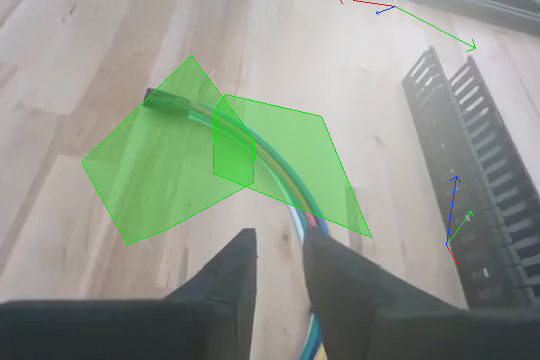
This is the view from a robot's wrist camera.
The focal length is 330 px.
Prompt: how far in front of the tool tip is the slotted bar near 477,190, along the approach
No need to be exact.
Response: 14cm

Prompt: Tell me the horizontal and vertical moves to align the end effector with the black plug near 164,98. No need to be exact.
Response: 8cm left; 3cm up

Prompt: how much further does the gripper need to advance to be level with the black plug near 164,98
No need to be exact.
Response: 18cm

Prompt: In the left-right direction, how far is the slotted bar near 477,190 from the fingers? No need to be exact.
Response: 17cm right

